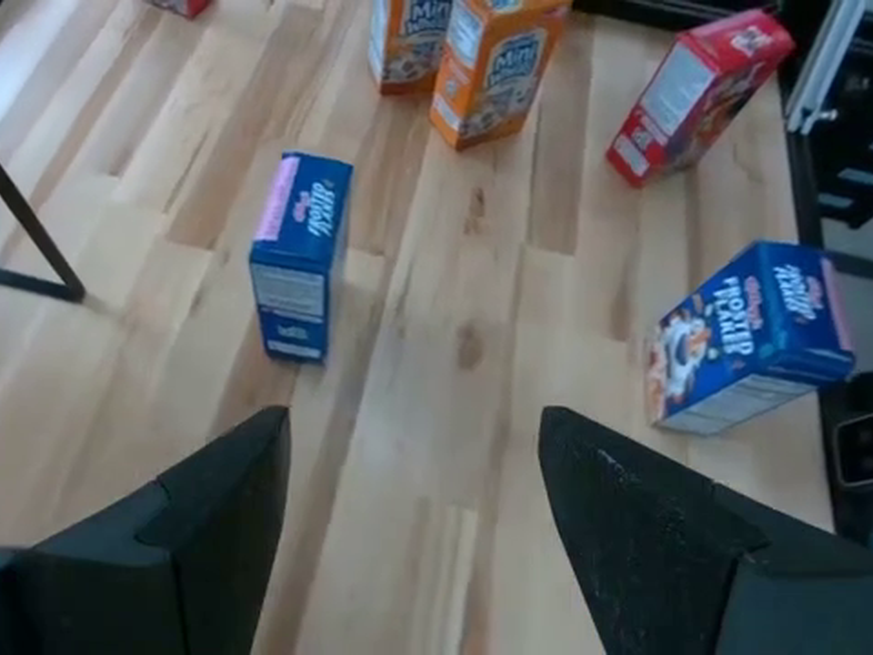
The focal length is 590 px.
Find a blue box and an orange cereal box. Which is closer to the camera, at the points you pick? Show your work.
Blue box: pixel (752, 342), depth ≈ 31.2 cm
Orange cereal box: pixel (504, 30), depth ≈ 40.5 cm
Compare the depths: 31.2 < 40.5
Closer: blue box
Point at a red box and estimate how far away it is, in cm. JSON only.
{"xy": [722, 60], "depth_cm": 39.1}
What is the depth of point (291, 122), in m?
0.496
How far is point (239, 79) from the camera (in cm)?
51.4
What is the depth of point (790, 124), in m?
0.545
